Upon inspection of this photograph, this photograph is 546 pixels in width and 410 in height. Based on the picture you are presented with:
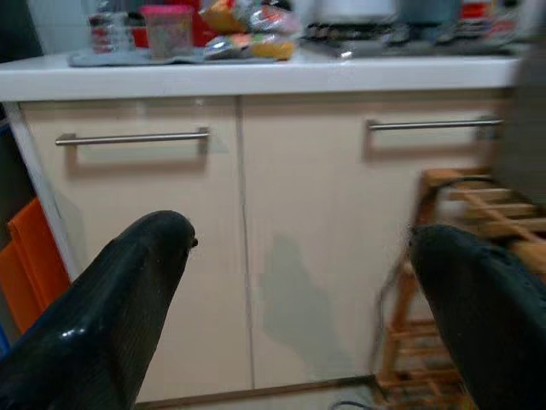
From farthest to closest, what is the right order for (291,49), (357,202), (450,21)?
(450,21) > (357,202) > (291,49)

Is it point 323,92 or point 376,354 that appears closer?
point 323,92

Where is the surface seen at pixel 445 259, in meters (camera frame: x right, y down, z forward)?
(0.044, 0.015, 0.086)

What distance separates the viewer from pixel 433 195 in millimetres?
529

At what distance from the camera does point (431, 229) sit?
9.6 cm

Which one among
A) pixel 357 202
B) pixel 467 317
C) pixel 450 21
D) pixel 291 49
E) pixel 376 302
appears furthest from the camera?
pixel 450 21

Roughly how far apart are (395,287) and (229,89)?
456mm

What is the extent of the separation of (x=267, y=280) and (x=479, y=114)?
0.41 m

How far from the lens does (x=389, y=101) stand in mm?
469

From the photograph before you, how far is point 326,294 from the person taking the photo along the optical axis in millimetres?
627

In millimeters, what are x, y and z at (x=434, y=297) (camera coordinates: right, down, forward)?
(44, 26, 92)

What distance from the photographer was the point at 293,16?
0.51 m

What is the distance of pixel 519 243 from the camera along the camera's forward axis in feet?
1.30

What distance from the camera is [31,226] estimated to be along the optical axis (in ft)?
1.66

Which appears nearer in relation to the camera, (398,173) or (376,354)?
(398,173)

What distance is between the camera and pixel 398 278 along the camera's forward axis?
0.62 metres

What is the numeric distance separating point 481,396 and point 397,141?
1.519ft

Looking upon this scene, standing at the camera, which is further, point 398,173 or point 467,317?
point 398,173

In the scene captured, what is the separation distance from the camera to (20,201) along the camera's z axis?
0.49 m

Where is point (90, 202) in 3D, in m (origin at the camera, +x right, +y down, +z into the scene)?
(-0.261, 0.004, 0.503)

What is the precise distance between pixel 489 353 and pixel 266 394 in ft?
2.70

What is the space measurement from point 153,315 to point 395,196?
0.51 metres

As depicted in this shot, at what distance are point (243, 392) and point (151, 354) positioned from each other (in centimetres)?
79.2
